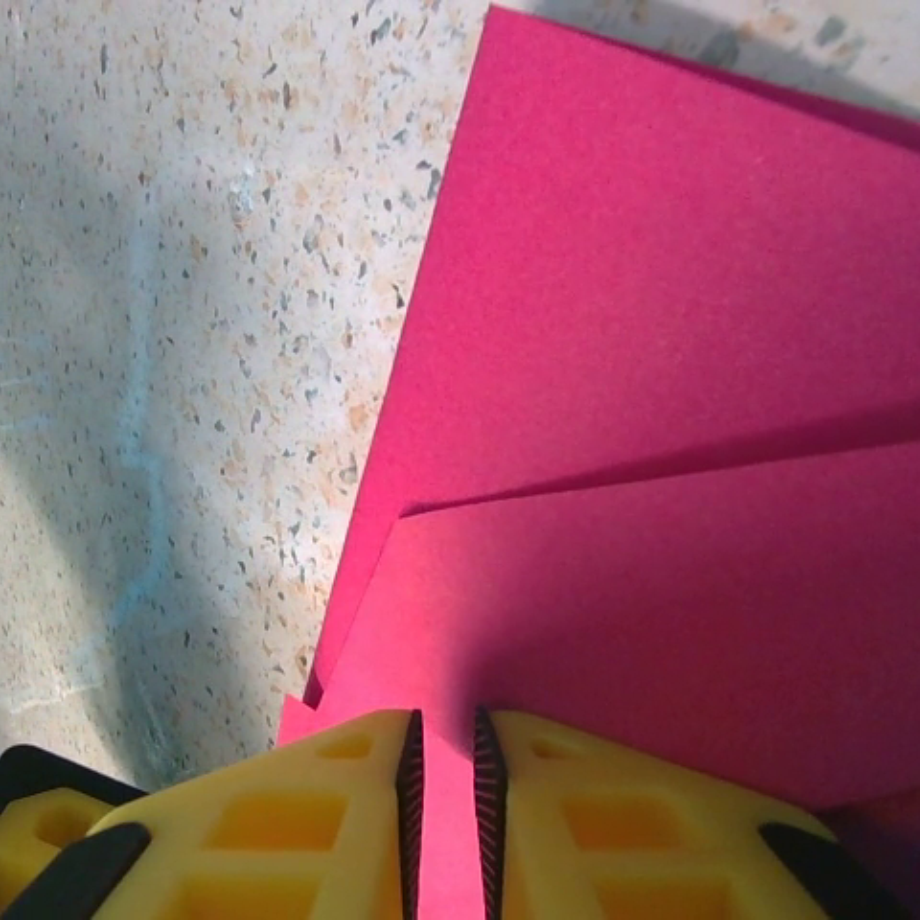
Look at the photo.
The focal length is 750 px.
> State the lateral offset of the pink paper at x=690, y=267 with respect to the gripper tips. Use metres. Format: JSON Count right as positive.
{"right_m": 0.022}
